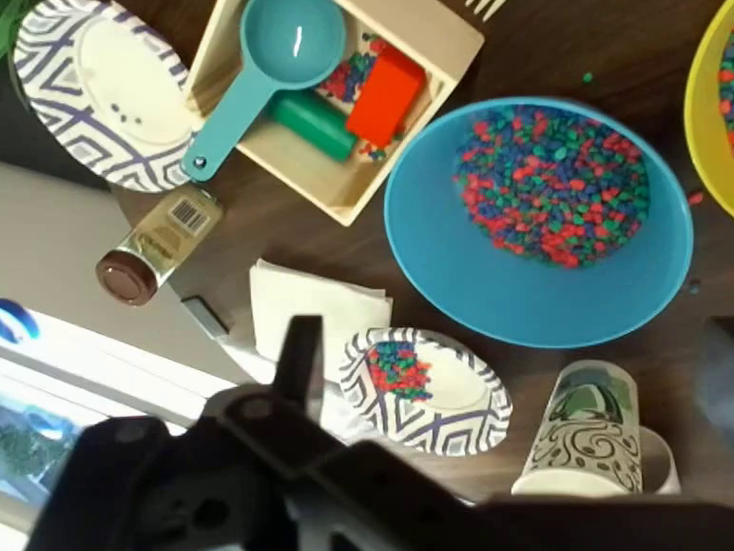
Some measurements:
When you look at this photo, can you tell me which of the two, the spot at pixel (626, 190) or the spot at pixel (75, 88), is positioned farther away from the camera that took it? Tell me briefly. Looks like the spot at pixel (75, 88).
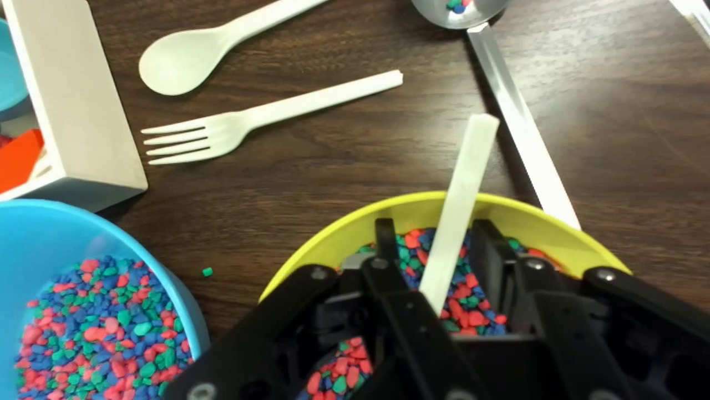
When you look at this photo, can you tell me which of the two, the spot at pixel (523, 366) or the shiny metal ladle seen at (525, 130), is positioned farther away from the camera that took it? Tell me briefly. Looks like the shiny metal ladle seen at (525, 130).
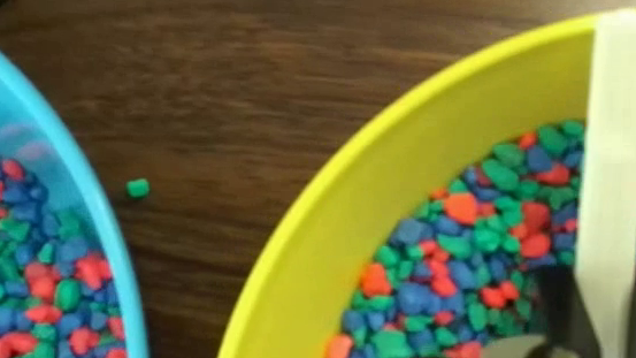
When you look at this photo, can you tell me which of the two, the spoon seen at (617, 147) or the spot at pixel (328, 89), is positioned farther away from the camera that took it? Tell me briefly. Looks like the spot at pixel (328, 89).
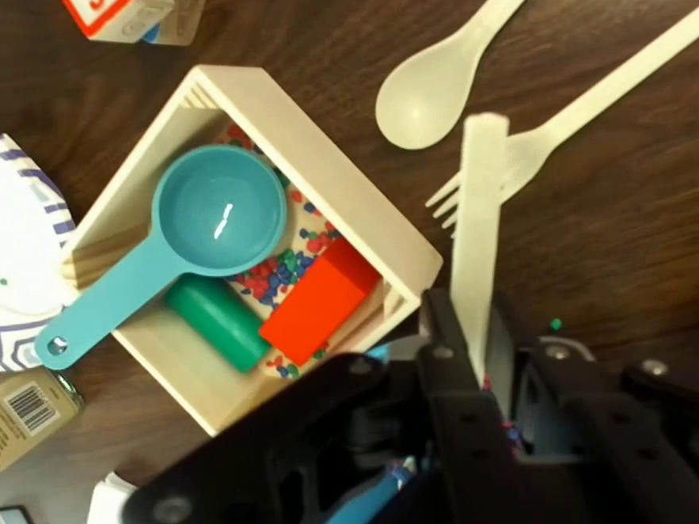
When you look at this photo, can you tell me which of the two, the wooden box seen at (321, 165) or the green cylinder seen at (217, 321), is positioned farther away from the camera that took it? Tell me briefly. Looks like the green cylinder.
